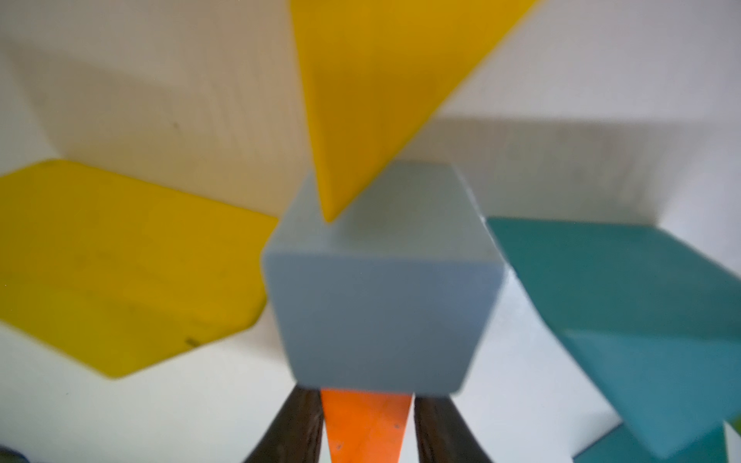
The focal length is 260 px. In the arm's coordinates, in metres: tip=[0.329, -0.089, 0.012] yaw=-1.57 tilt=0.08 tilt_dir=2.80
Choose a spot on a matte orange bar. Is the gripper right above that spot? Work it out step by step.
Matte orange bar: pixel (367, 424)
Spot straight below the gripper: (369, 376)
Offset right in the picture: about -0.001 m
Offset up in the picture: about -0.005 m
Picture right, in the arm's axes = (cos(yaw), sin(yaw)) = (cos(-1.57), sin(-1.57)) = (0.001, -1.000)
Picture up, in the arm's axes = (-sin(yaw), cos(yaw)) = (1.000, 0.001)
Move = offset right * picture right + offset up * picture up = -0.001 * (0.001, -1.000) + (-0.005) * (1.000, 0.001) = (-0.005, 0.001) m
Goal = tip + move = (0.329, -0.089) + (-0.005, 0.001) = (0.324, -0.088) m
Distance to move = sqrt((-0.005)^2 + 0.001^2) = 0.005 m
Lined up (within 0.02 m)? 0.005 < 0.02, so yes
